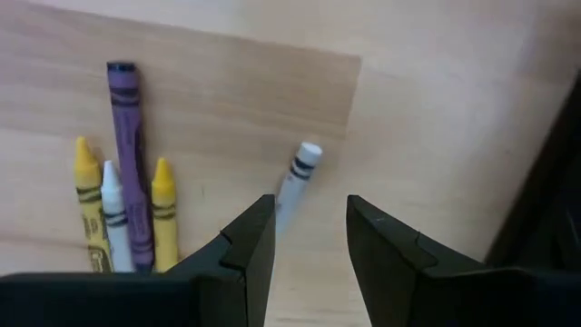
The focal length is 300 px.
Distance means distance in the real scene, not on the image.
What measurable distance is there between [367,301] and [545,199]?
0.283ft

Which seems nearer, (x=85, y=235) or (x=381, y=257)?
(x=381, y=257)

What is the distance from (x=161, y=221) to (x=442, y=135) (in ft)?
0.374

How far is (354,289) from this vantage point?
140 mm

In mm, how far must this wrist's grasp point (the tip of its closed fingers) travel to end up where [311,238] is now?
24

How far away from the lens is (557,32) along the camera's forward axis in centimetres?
9.9

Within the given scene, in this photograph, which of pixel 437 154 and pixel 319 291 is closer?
pixel 437 154

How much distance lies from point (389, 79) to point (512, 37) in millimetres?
43

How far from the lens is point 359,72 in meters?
0.103

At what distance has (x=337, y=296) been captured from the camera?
0.465ft

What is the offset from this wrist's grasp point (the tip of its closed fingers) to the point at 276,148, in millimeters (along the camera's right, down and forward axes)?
(-15, -23, 3)

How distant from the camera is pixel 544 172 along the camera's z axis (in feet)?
0.380

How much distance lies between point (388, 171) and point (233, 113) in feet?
0.211

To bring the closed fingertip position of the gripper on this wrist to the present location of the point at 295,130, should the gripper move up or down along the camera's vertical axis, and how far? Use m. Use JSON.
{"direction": "up", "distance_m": 0.030}

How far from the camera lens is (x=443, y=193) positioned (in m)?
0.122

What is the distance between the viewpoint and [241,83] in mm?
103

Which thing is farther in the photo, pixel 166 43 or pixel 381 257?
pixel 166 43

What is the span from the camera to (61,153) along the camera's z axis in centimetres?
10.9

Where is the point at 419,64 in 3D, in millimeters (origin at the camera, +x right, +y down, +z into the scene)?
(45, -34, 102)

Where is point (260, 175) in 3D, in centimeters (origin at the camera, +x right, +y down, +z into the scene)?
(-1.1, 0.6, 11.6)

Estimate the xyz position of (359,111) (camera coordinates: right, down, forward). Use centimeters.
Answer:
(2.5, -1.8, 10.8)

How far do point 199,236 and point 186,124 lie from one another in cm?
4.9

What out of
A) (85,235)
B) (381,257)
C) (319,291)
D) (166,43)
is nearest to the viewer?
(381,257)

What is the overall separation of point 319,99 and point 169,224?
76 millimetres

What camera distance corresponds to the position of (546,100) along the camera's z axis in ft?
0.355

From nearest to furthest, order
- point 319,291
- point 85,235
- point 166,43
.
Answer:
point 166,43 < point 85,235 < point 319,291

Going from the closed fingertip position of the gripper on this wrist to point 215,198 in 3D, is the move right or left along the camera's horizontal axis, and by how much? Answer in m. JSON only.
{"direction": "left", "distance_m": 0.040}
